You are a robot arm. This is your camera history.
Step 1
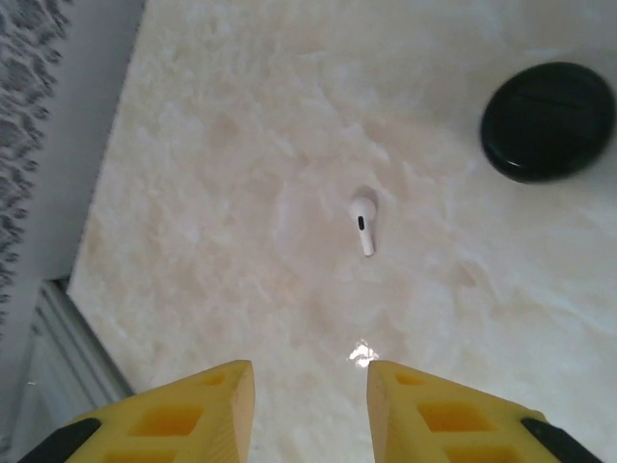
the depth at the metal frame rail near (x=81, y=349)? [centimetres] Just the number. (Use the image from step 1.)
43.2
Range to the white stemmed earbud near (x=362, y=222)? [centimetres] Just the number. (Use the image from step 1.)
20.7
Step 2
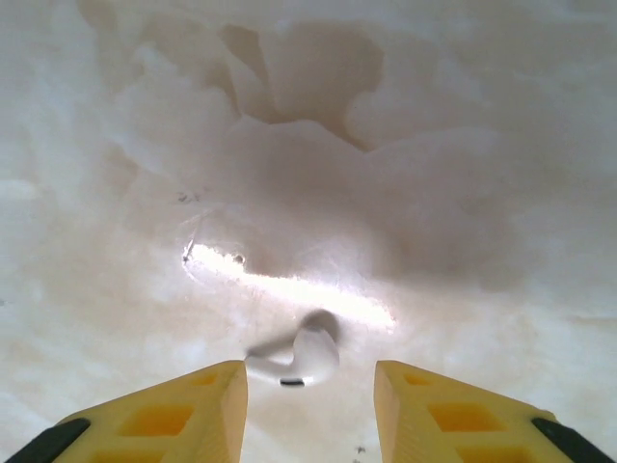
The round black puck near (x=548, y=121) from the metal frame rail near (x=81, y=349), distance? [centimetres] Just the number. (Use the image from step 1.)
48.9
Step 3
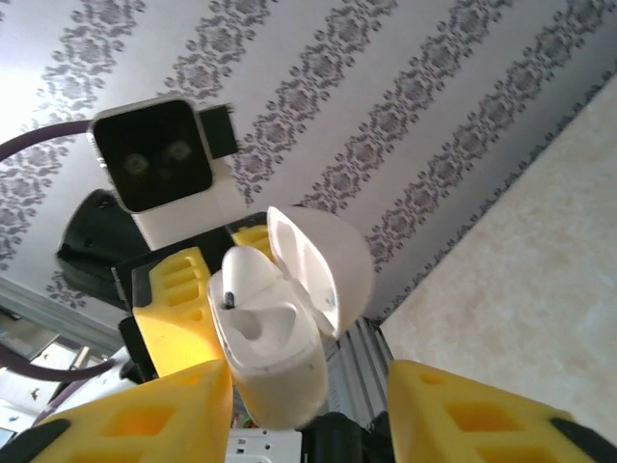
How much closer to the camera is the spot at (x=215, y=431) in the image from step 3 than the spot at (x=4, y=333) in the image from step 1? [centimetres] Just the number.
40.7
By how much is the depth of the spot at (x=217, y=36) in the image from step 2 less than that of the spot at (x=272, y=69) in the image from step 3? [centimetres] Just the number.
45.8
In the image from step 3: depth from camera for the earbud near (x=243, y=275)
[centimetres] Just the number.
9.1
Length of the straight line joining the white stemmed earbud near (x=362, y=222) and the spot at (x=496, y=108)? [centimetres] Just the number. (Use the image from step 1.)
8.3
